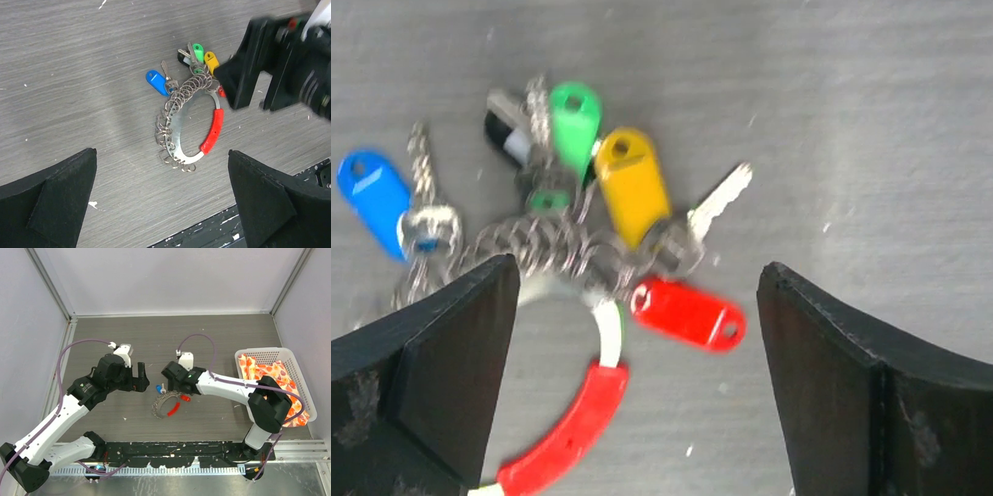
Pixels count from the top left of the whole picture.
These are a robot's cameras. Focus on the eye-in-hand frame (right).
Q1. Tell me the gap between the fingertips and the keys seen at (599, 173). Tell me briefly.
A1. Distance from the claw tips to the keys seen at (599, 173) is estimated at 2.4 in.

